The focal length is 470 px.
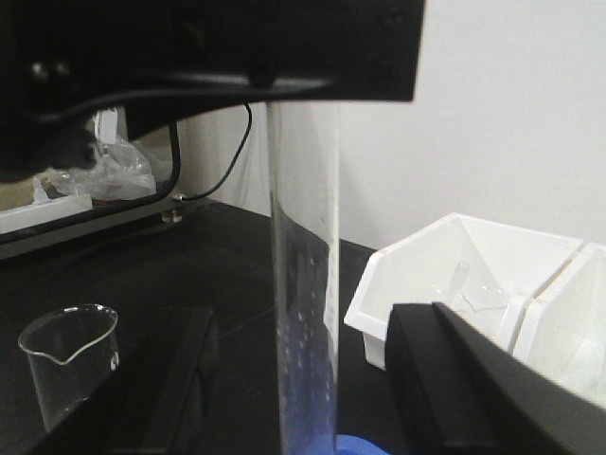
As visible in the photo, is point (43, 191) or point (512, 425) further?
point (43, 191)

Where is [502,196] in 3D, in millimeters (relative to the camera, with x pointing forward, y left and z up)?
(639, -270, 23)

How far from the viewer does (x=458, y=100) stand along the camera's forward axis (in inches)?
25.65

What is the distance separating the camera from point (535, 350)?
38.6cm

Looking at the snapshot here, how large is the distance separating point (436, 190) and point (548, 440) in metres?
0.665

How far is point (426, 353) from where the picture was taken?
0.093 meters

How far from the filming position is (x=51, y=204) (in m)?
0.772

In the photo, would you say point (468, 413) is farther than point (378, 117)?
No

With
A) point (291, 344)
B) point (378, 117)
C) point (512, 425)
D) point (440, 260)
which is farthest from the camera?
point (378, 117)

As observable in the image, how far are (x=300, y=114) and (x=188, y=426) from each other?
2.72 inches

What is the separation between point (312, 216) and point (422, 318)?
3.5cm

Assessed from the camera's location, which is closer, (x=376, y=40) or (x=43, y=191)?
(x=376, y=40)

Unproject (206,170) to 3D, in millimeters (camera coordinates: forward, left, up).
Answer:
(1051, 215, 98)

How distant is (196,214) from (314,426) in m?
0.971

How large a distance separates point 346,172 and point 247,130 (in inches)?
9.88

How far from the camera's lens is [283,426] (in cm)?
12.9

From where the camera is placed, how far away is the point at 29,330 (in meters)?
0.412

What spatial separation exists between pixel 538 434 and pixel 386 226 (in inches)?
28.53

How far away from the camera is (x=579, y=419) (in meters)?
0.069

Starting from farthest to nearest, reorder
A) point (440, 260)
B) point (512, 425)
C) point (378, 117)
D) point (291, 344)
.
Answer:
1. point (378, 117)
2. point (440, 260)
3. point (291, 344)
4. point (512, 425)

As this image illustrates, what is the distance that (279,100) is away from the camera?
0.281ft

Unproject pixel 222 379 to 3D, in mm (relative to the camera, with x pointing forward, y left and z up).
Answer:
(506, 87, -178)

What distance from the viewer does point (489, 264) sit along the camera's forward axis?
1.971ft
